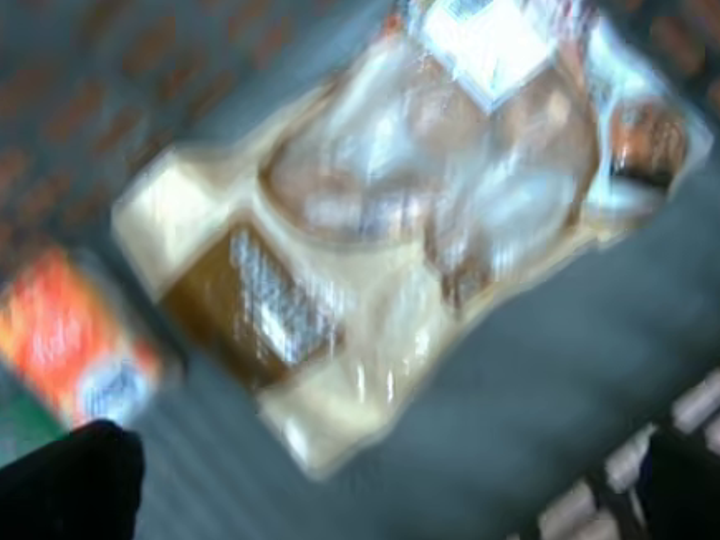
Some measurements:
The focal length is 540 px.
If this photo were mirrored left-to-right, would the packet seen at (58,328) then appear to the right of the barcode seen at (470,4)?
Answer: Yes
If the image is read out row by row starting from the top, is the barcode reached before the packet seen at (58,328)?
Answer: Yes
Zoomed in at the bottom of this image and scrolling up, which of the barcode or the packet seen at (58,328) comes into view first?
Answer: The packet
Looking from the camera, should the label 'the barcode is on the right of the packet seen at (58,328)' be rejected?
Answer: No
